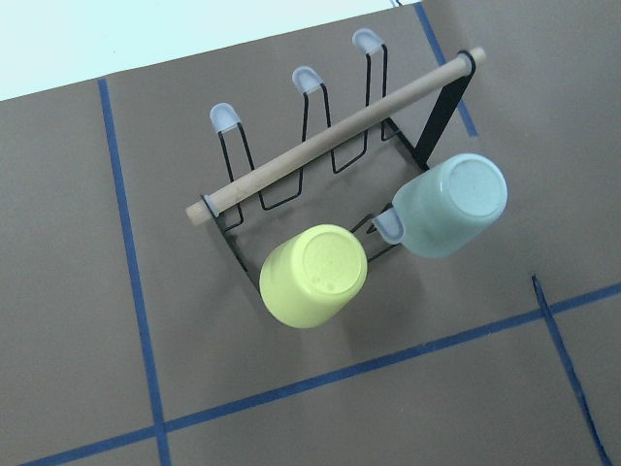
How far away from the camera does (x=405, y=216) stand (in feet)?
1.12

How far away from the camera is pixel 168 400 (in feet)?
1.45

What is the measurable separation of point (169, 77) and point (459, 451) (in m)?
0.51

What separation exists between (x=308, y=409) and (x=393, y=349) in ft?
0.34

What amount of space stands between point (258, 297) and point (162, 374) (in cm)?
12.0

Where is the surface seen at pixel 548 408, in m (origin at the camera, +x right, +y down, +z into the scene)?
(0.232, 0.168, 0.439)

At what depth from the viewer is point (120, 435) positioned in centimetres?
43.6

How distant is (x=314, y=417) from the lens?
43.9 centimetres

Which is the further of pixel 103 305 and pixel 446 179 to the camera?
pixel 103 305

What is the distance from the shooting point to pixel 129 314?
464 millimetres

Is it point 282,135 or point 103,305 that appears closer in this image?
point 103,305

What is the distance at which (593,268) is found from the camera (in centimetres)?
47.2

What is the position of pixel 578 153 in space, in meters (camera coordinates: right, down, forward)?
(0.300, -0.091, 0.504)

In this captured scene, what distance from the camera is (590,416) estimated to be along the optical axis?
437mm

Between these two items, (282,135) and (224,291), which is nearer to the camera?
(224,291)

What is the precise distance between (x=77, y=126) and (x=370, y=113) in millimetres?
349

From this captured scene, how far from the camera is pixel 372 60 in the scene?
53.3 cm

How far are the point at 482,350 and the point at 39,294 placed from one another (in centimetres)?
45.8

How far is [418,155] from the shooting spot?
485 mm

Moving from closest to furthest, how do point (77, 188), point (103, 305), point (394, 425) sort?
point (394, 425) < point (103, 305) < point (77, 188)

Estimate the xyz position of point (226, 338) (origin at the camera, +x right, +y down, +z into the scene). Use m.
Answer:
(-0.085, 0.104, 0.457)

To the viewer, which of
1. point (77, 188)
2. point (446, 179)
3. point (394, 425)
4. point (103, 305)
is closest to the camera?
point (446, 179)

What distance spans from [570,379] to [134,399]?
430mm
